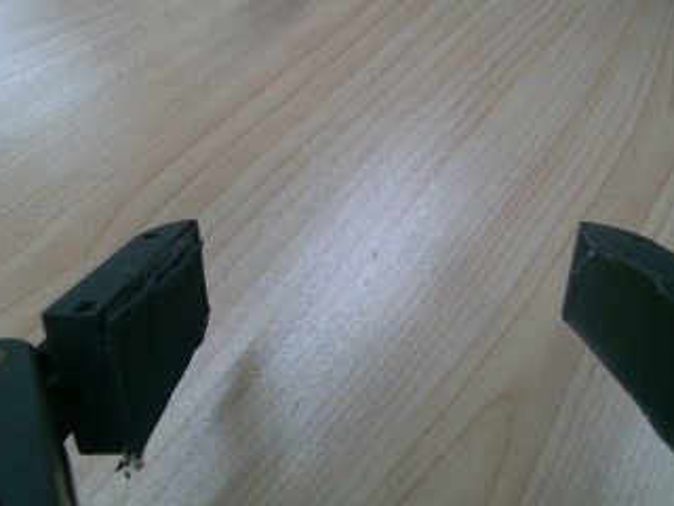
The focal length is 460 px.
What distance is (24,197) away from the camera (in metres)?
0.154

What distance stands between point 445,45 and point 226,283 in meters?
0.136

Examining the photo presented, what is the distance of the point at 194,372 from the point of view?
126mm

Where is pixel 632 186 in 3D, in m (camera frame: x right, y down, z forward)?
(0.105, -0.023, 0.156)

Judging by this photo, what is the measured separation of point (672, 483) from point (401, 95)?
149 millimetres

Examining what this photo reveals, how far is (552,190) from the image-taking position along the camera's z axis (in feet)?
0.510

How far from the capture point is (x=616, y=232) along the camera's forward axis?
0.287ft

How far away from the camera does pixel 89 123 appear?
16.9cm

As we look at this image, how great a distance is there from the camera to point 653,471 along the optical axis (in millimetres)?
113

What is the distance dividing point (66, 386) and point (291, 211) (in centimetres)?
9.2

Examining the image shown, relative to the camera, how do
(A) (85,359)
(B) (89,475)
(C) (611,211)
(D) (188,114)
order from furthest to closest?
(D) (188,114), (C) (611,211), (B) (89,475), (A) (85,359)

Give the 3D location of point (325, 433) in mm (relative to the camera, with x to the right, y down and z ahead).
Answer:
(-3, 47, 119)

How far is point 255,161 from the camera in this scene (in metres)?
0.161

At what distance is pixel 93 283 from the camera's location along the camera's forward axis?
0.075m

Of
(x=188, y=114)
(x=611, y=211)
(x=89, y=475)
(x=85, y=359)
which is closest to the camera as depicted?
(x=85, y=359)

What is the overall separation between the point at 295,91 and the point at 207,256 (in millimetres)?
76

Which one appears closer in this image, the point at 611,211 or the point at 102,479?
the point at 102,479

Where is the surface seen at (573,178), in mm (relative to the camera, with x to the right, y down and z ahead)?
(84, -27, 158)

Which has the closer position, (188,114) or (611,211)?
(611,211)

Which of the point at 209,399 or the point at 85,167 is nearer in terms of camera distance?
the point at 209,399

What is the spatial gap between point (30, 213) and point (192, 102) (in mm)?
67

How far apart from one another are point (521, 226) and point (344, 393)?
3.12 inches

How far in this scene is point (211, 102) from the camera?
0.572 feet
